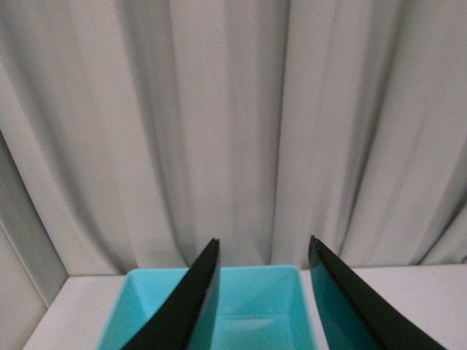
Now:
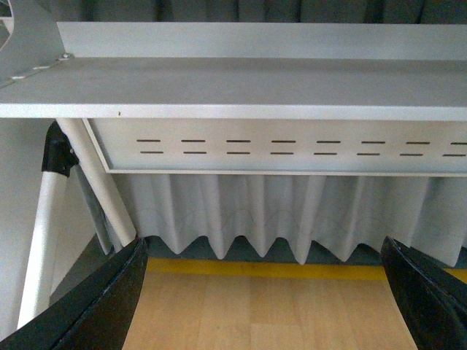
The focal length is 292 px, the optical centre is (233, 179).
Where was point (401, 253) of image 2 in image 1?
on the gripper
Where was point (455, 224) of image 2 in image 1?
out of view
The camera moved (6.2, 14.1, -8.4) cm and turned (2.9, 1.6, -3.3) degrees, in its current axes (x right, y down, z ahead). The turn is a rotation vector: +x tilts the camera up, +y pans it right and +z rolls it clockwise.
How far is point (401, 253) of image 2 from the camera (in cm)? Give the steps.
In image 1: it moves with the camera, so can't triangulate
Depth by eye ≈ 8.8 cm
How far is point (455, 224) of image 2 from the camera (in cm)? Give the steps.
In image 1: out of view, so can't triangulate
Depth by eye ≈ 63.7 cm
